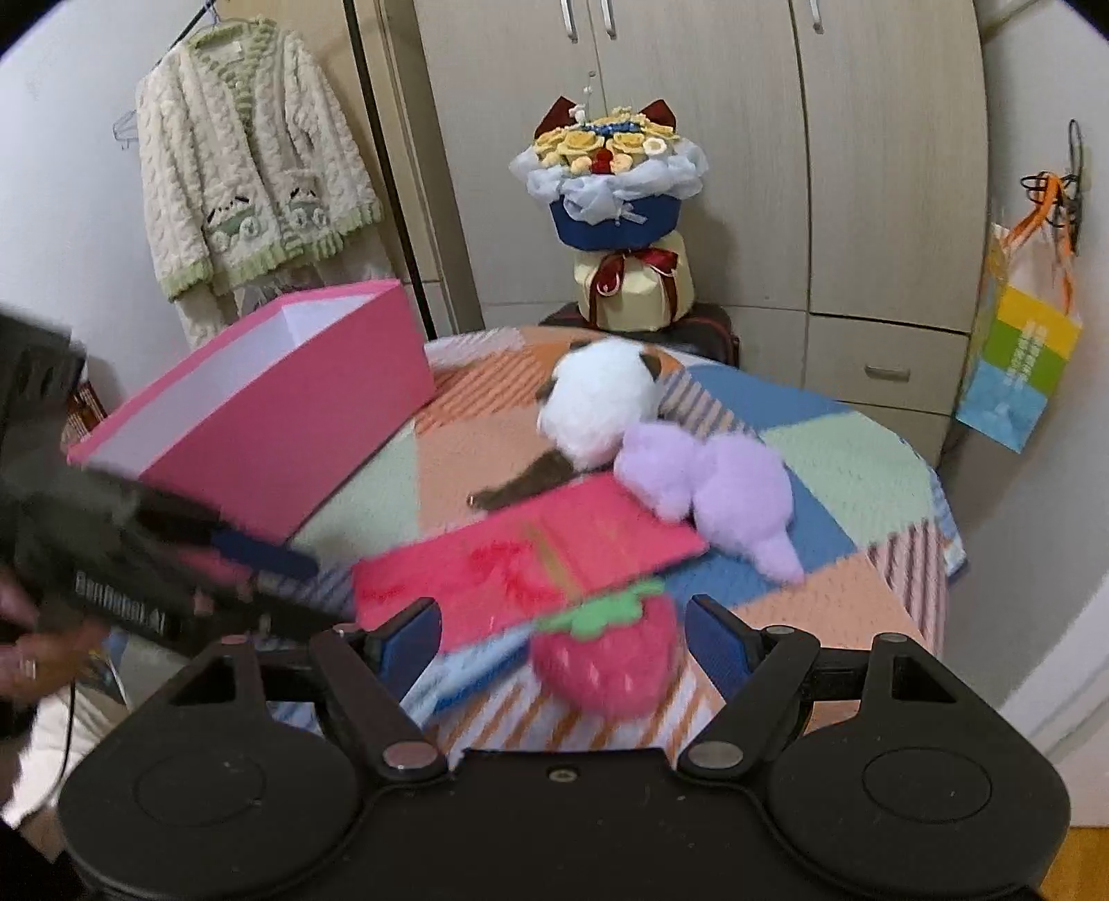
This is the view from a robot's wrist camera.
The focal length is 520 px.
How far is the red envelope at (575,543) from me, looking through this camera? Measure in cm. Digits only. 26.8
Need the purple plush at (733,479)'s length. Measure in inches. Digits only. 4.0
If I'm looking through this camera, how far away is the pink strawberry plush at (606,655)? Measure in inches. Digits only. 7.7
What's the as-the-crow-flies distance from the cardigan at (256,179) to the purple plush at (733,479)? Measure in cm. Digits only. 113.7
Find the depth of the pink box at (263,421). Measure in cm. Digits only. 29.8
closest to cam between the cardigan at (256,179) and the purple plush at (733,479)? purple plush
